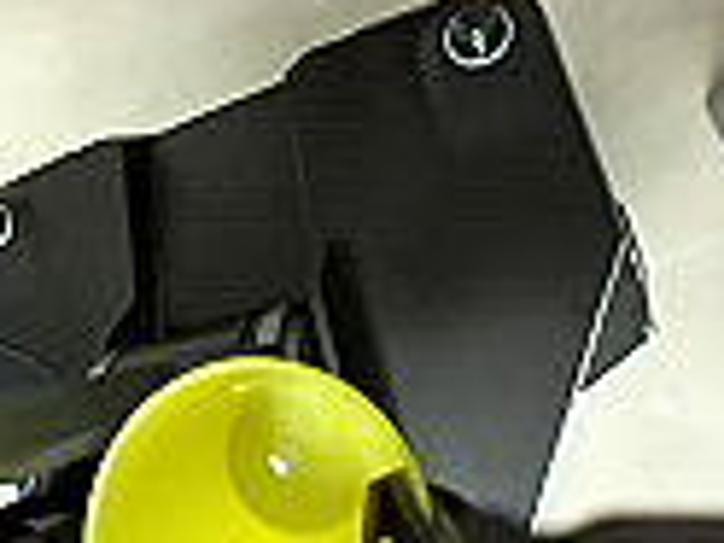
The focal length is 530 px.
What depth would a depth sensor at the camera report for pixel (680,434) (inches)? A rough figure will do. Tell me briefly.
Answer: In camera coordinates, pixel (680,434) has a depth of 26 inches.
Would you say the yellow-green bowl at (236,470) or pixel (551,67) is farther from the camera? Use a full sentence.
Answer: From the camera's viewpoint, the farther of the yellow-green bowl at (236,470) and pixel (551,67) is pixel (551,67).
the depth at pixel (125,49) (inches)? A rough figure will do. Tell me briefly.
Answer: The image puts pixel (125,49) at a depth of 35 inches.
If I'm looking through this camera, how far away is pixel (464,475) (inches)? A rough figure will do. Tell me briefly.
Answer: From the lens, pixel (464,475) is about 15 inches away.
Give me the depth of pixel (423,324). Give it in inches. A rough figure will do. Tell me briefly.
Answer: Looking through the camera, pixel (423,324) is about 16 inches away.
